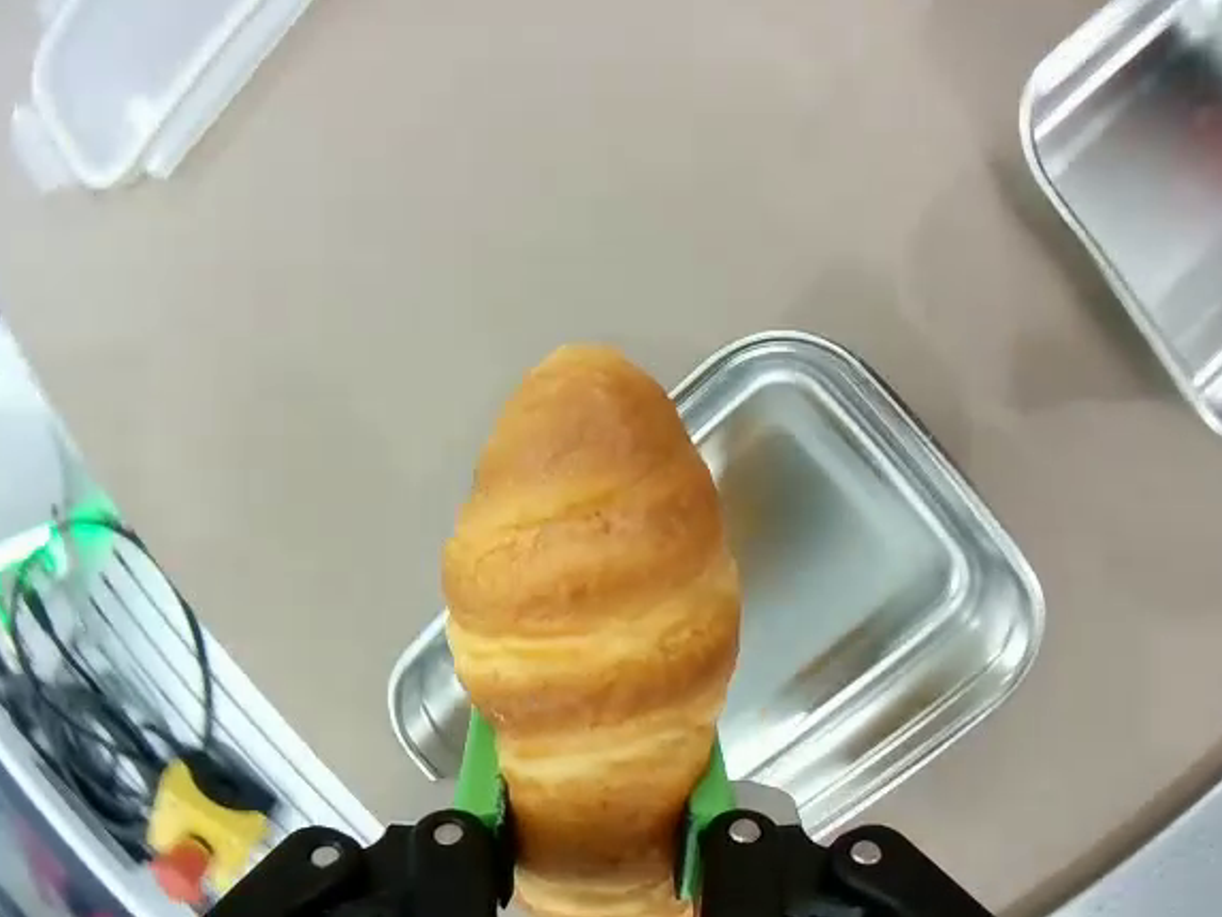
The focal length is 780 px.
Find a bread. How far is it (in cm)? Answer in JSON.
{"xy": [587, 561], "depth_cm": 10.5}
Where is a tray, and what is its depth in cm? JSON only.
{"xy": [892, 600], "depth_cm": 24.6}
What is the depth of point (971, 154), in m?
0.212
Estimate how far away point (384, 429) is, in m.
0.280
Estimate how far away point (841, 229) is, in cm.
22.8
